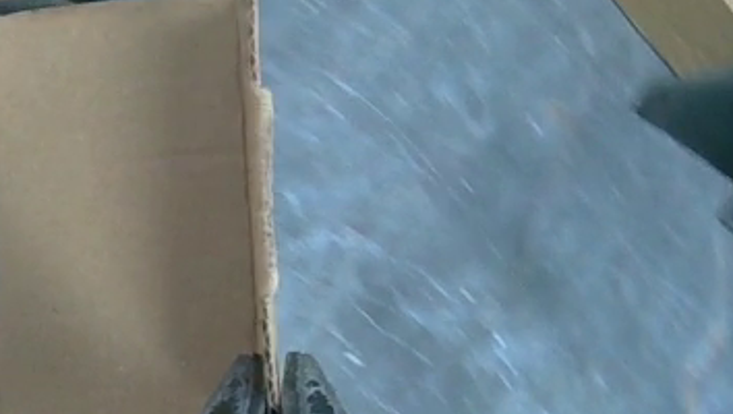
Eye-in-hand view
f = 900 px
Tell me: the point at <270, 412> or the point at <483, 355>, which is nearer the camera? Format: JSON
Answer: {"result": "point at <270, 412>"}
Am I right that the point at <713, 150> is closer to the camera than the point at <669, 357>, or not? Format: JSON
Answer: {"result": true}
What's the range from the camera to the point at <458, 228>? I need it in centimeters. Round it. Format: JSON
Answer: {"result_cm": 41}
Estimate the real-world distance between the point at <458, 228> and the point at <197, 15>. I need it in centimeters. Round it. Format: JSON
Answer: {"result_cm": 26}
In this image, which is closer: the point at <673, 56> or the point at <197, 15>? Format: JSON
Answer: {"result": "point at <197, 15>"}
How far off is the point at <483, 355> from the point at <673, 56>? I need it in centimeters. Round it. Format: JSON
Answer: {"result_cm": 29}
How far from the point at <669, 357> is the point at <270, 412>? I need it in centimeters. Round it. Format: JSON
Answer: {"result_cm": 39}
